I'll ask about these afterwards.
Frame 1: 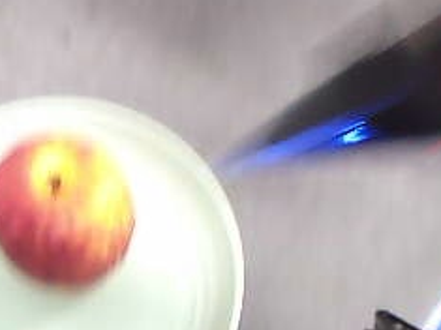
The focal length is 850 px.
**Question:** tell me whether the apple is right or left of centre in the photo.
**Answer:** left

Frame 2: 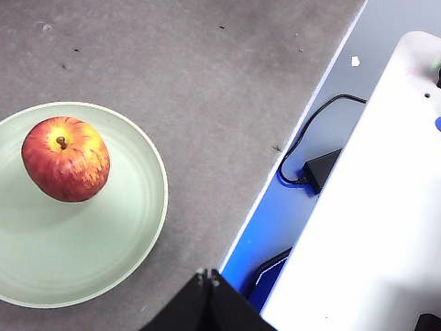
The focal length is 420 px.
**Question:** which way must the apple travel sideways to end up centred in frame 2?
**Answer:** right

